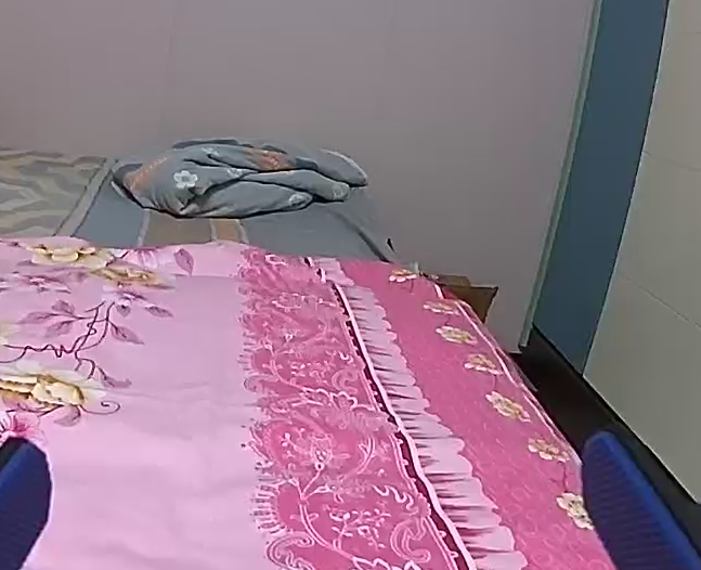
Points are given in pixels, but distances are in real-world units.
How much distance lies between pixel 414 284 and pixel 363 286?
85 millimetres

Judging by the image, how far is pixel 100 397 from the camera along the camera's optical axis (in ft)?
1.760

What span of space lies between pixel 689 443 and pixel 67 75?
6.084 feet

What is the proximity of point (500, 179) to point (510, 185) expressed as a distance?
4.2 centimetres

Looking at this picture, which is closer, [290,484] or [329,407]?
[290,484]

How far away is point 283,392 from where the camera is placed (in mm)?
618

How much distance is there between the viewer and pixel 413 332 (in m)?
0.809

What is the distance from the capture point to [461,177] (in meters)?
1.954

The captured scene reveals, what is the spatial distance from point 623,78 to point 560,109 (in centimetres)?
27.5

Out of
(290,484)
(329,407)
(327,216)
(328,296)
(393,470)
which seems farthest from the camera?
(327,216)

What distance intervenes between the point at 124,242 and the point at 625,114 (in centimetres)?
132.3

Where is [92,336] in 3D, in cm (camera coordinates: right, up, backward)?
(-26.4, -5.5, -64.7)

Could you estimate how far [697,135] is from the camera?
1348mm

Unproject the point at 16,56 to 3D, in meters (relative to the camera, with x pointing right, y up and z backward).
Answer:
(-0.958, 0.653, -1.665)

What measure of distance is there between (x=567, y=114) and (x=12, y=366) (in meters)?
1.792

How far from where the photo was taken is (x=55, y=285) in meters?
0.743

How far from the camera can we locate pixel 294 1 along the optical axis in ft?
5.662

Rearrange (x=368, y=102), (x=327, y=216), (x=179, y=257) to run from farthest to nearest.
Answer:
(x=368, y=102)
(x=327, y=216)
(x=179, y=257)

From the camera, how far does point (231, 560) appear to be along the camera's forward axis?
393 mm

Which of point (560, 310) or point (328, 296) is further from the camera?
point (560, 310)

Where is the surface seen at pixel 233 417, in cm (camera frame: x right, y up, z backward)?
(-9.8, -11.3, -55.0)

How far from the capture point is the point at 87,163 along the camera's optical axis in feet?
5.487

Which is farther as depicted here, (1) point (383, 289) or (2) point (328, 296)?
(1) point (383, 289)
